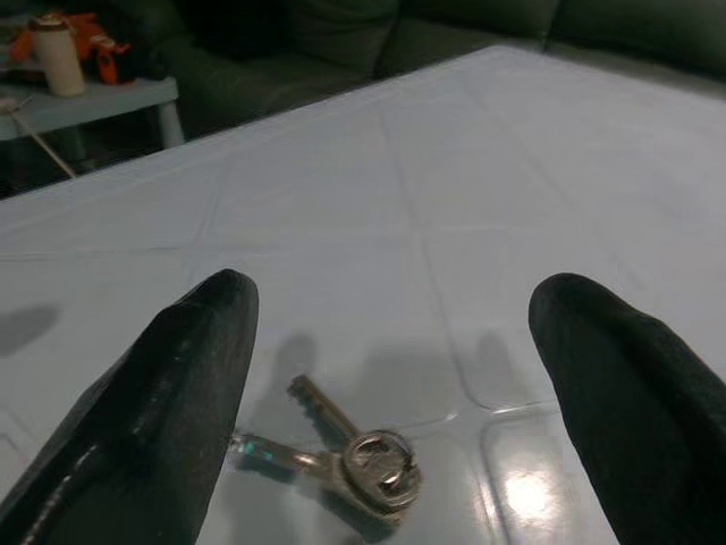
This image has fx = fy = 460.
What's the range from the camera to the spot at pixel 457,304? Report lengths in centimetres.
about 21.4 centimetres
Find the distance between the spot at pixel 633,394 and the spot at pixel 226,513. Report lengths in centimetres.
about 11.6 centimetres
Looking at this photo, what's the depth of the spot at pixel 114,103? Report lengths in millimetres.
about 1063 millimetres
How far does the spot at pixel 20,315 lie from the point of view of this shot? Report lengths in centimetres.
about 17.9 centimetres
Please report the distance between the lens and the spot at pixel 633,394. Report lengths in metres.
about 0.068 metres
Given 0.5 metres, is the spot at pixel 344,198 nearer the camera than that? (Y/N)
Y
